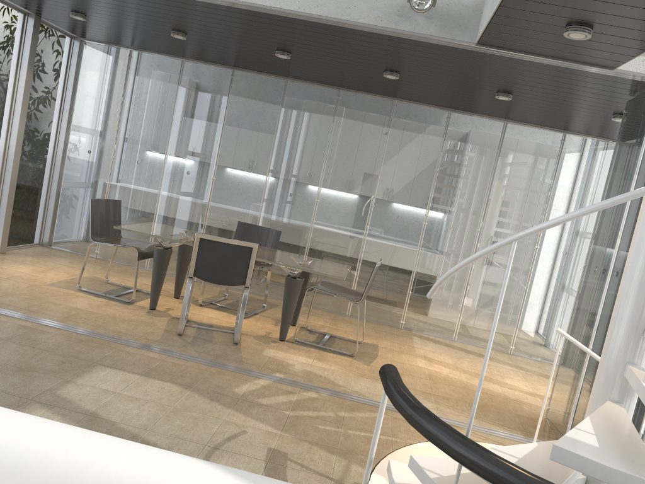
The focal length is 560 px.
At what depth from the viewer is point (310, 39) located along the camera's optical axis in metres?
4.68

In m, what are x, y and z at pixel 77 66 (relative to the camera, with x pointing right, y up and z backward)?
(-3.11, 2.23, -7.09)

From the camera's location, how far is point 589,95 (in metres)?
4.61

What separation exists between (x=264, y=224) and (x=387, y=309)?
1.85 metres

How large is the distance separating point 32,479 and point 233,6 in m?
3.59

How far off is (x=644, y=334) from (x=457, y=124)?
14.3ft

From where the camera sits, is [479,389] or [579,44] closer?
[479,389]

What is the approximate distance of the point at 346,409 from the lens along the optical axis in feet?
13.1

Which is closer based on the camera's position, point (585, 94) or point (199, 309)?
point (585, 94)

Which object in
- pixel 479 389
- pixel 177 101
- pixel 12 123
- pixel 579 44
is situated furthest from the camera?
pixel 177 101

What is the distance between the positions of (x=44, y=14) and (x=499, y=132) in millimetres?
5217

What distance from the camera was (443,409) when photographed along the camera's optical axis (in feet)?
14.4

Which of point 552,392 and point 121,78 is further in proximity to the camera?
point 121,78

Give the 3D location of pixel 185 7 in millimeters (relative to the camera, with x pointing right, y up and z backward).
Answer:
(-1104, 1890, -4500)

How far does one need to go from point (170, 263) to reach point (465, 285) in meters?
3.70

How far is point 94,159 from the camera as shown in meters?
7.13

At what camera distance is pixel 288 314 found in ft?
17.2

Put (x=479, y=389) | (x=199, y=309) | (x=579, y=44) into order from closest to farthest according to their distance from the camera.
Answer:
(x=479, y=389) → (x=579, y=44) → (x=199, y=309)

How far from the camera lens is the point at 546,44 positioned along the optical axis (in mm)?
3573

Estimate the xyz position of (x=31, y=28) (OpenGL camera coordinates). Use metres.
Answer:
(-3.20, 2.35, -6.13)

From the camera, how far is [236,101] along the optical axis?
6852 millimetres

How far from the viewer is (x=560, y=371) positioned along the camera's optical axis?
4.55m

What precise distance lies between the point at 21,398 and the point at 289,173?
14.1 ft
